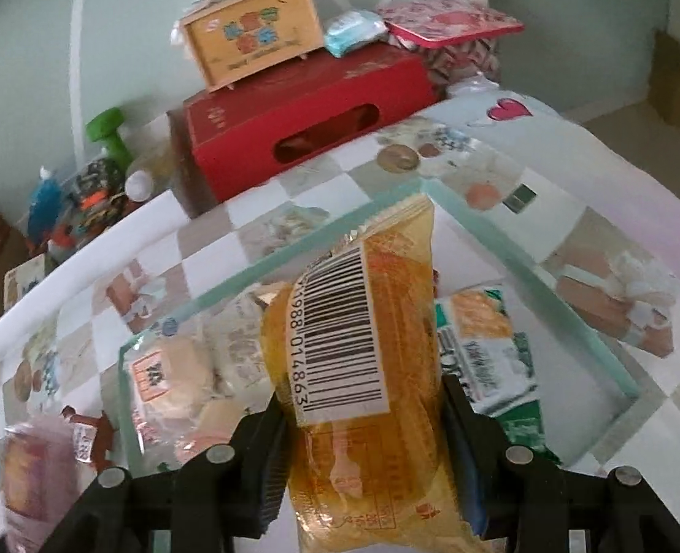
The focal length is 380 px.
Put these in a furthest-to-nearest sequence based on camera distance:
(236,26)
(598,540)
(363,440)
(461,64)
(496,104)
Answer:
1. (461,64)
2. (236,26)
3. (496,104)
4. (363,440)
5. (598,540)

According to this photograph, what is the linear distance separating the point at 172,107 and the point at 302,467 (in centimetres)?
68.2

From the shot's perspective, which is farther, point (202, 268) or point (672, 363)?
point (202, 268)

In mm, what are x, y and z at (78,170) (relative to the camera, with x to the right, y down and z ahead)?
(-504, -203, 576)

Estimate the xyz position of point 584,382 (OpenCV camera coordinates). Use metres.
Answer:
(0.146, 0.064, 0.186)

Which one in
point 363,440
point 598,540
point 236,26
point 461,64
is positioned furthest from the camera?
point 461,64

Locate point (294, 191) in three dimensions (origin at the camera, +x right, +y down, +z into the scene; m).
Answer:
(-0.046, -0.086, 0.373)

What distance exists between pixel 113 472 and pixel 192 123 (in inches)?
20.71

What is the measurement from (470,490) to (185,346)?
0.212m

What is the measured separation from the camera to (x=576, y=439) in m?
0.170

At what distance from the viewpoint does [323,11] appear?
22.83 inches

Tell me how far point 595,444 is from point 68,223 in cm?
72.5

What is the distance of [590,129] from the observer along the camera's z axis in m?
1.013

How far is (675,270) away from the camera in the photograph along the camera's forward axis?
0.204 meters

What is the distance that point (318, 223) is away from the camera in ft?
1.109

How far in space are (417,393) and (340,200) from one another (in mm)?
277

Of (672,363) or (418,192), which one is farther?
(418,192)

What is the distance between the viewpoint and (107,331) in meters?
0.325

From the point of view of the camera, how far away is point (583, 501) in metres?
0.058

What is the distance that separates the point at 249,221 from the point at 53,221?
0.465m

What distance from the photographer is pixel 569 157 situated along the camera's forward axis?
30.5cm

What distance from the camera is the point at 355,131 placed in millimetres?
479

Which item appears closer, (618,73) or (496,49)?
(496,49)
